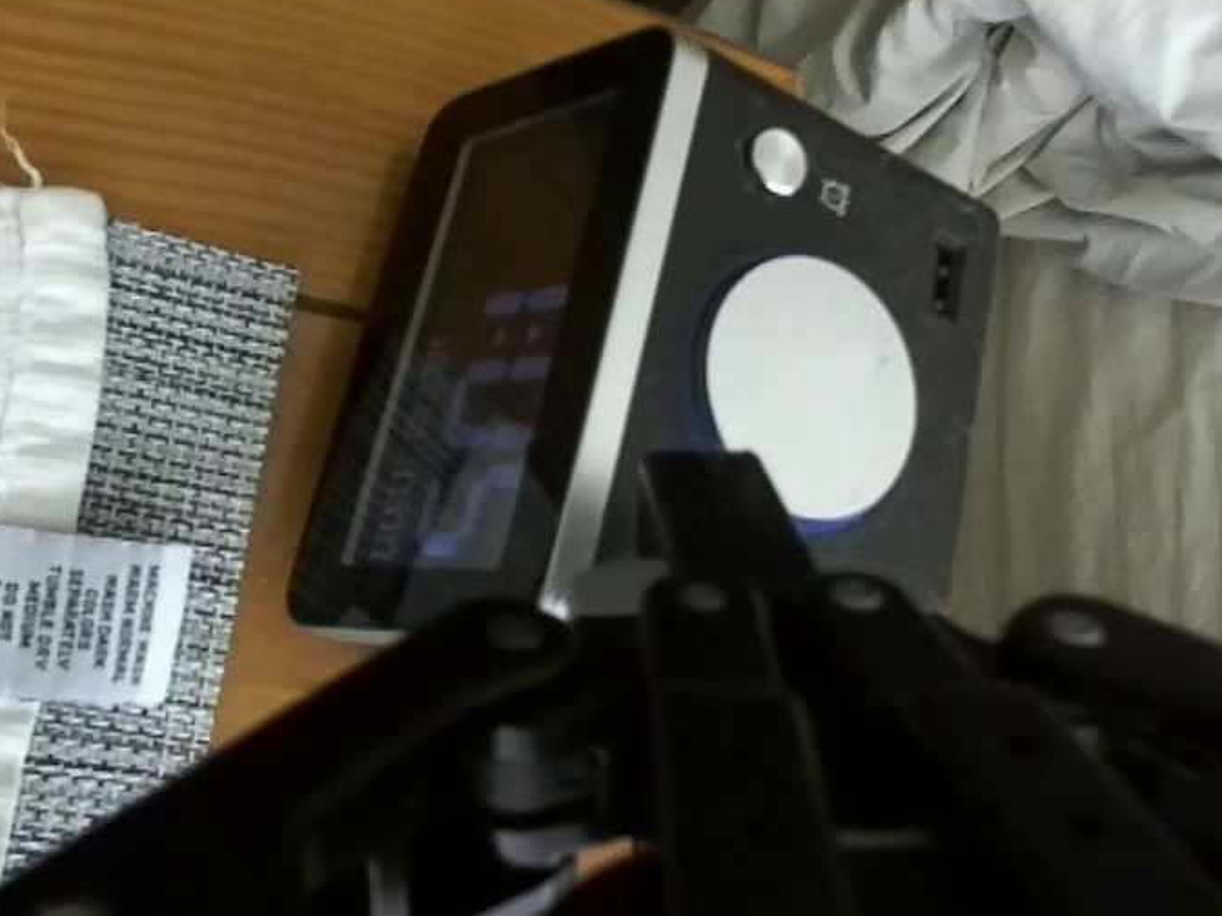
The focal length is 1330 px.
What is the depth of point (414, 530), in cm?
20.1
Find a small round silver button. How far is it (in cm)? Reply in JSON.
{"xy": [776, 150], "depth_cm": 20.2}
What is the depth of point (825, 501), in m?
0.193
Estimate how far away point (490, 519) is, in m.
0.189
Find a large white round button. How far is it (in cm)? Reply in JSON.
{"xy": [809, 374], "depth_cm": 19.6}
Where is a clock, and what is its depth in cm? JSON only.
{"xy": [687, 277], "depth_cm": 19.2}
